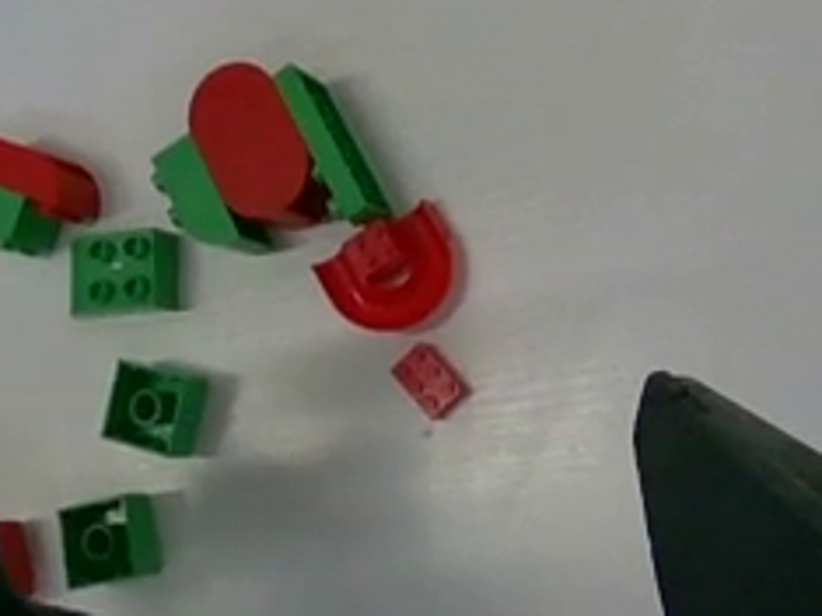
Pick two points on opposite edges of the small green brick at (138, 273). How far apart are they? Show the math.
Physical span ≈ 4.4 cm
Endpoints: (71, 273), (180, 273)
Span in the image = 180 − 71 = 109 px
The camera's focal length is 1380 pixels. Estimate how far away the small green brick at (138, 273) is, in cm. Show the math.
Depth = focal length × physical span ÷ span in the image = 1380 × 4.4 ÷ 109 = 55.7 cm
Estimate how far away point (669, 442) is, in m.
0.138
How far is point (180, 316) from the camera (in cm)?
54.9
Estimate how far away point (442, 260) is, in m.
0.496
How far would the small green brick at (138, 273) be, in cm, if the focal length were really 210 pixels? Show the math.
Depth = focal length × physical span ÷ span in the image = 210 × 4.4 ÷ 109 = 8.5 cm
